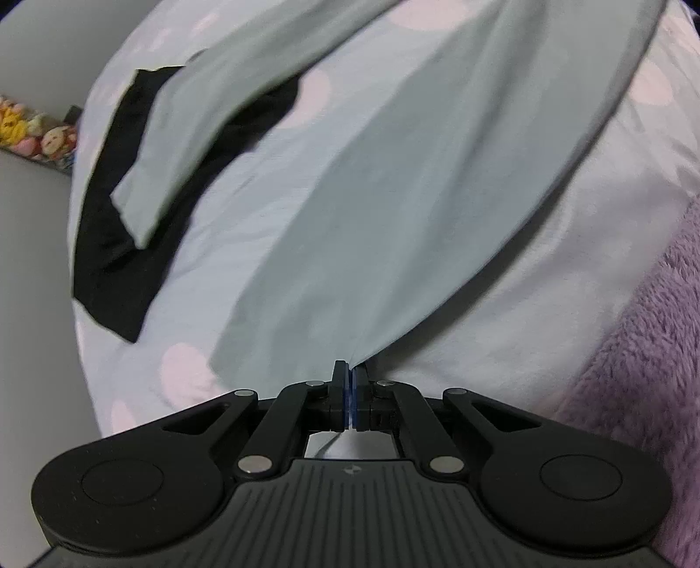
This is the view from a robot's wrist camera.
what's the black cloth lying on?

a pale sheet with pink spots

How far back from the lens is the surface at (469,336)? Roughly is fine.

0.16 m

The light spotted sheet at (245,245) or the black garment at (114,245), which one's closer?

the light spotted sheet

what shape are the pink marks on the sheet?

They're roundish spots, like big polka dots.

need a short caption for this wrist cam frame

Gripper holding grey fabric over a bed

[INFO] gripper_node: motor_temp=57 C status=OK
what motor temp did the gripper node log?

57 C

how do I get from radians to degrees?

Multiply the radians by 180 and divide by pi.

